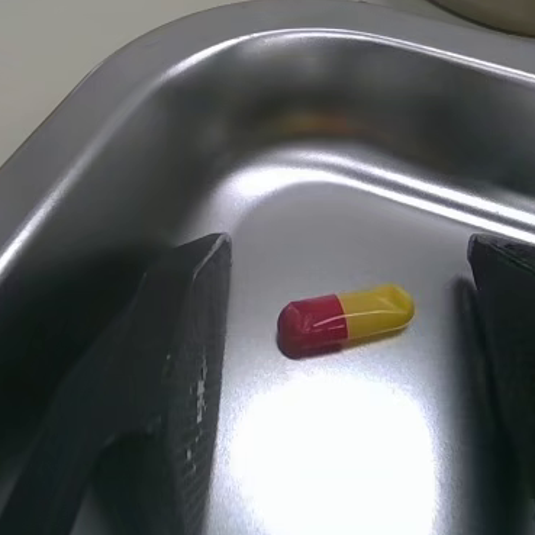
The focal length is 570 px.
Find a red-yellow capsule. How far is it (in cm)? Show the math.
Pixel: (321, 324)
Edge pixels: (279, 332), (412, 303)
Apparent size = √((412 - 279)² + (332 - 303)²) = 136 px
Actual size ≈ 2.3 cm
Distance from the camera = focal length · actual size / apparent size = 570 · 2.3 / 136 = 9.6 cm
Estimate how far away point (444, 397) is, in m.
0.092
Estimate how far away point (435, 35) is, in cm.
10.6
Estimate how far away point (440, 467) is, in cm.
8.6
